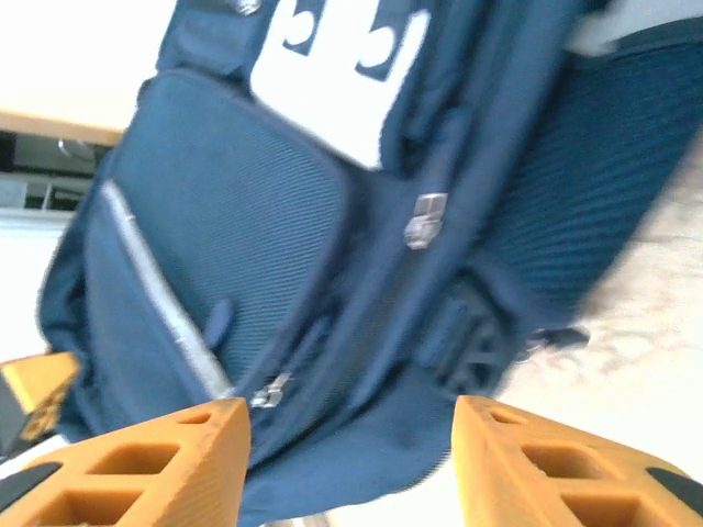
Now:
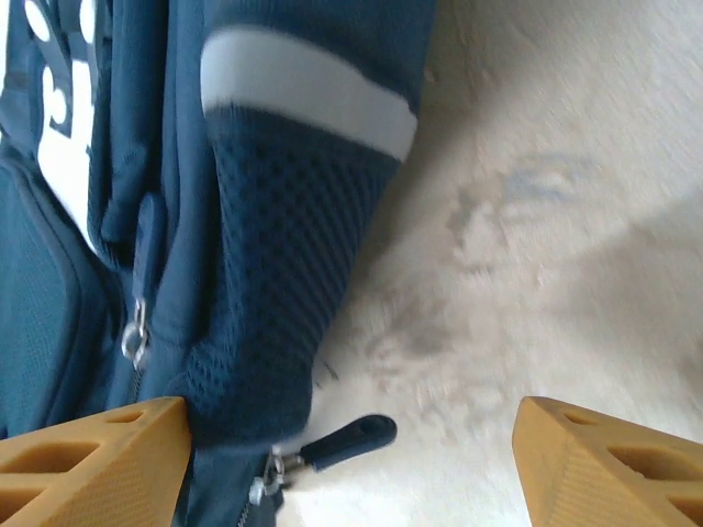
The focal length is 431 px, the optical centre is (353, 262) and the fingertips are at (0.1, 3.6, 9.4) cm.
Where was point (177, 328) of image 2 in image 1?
[474, 217]
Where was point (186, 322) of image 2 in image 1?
[484, 212]
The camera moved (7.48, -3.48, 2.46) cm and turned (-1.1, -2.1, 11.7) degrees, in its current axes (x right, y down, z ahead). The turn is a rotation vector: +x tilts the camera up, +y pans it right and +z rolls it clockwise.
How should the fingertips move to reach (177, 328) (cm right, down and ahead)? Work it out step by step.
Same point in image 1: (474, 217)
Lens distortion: small
Corrected for the turn = (474, 217) rotated by (1.1, 2.1, -11.7) degrees = (479, 183)
Disparity in x = 479 − 177 = 302 px
Pixels from centre = 479 − 353 = 126 px
Depth = (focal length × move right − pixels from centre × move ahead) ÷ disparity = (431 × 7.48 − 126 × 2.46) ÷ 302 = (3223.88 − 309.96) ÷ 302 = 2913.92 ÷ 302 = 9.6 cm
Right of the camera = (x − centre x) × depth ÷ focal length = (177 − 353) × 9.6 ÷ 431 = -3.9 cm
Down from the camera = (y − centre y) × depth ÷ focal length = (328 − 262) × 9.6 ÷ 431 = 1.5 cm
Offset = (right, down, depth) − fingertips = (-3.9, 1.5, 9.6) − (0.1, 3.6, 9.4) = (-4.0, -2.1, 0.2) cm
If I closed now, would that point be between the fingertips? maybe
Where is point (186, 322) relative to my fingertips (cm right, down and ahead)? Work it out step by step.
Same point in image 1: (484, 212)
Lens distortion: small
Corrected for the turn = (484, 212) rotated by (1.1, 2.1, -11.7) degrees = (488, 175)
Disparity in x = 488 − 186 = 302 px
Pixels from centre = 488 − 353 = 135 px
Depth = (focal length × move right − pixels from centre × move ahead) ÷ disparity = (431 × 7.48 − 135 × 2.46) ÷ 302 = (3223.88 − 332.1) ÷ 302 = 2891.78 ÷ 302 = 9.6 cm
Right of the camera = (x − centre x) × depth ÷ focal length = (186 − 353) × 9.6 ÷ 431 = -3.7 cm
Down from the camera = (y − centre y) × depth ÷ focal length = (322 − 262) × 9.6 ÷ 431 = 1.3 cm
Offset = (right, down, depth) − fingertips = (-3.7, 1.3, 9.6) − (0.1, 3.6, 9.4) = (-3.8, -2.3, 0.2) cm
If I closed now, would that point be between the fingertips? no
